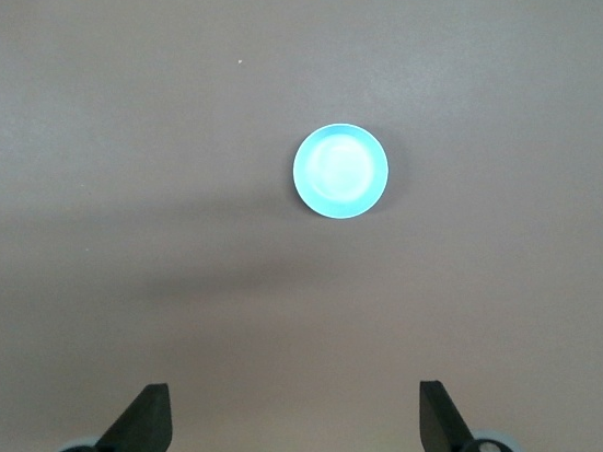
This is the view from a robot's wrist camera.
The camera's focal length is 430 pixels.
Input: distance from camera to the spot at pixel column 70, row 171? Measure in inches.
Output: About 23.7 inches.
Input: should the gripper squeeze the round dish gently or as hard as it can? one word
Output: gently
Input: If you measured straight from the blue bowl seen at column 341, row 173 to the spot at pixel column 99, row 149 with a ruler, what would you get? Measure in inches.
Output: About 13.1 inches.
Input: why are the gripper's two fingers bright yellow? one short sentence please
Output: they aren't yellow, the gripper's fingers are black.
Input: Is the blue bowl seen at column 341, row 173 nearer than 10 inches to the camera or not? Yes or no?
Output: No.
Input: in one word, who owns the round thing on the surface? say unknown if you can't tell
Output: unknown
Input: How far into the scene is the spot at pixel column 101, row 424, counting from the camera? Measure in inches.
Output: About 26.6 inches.
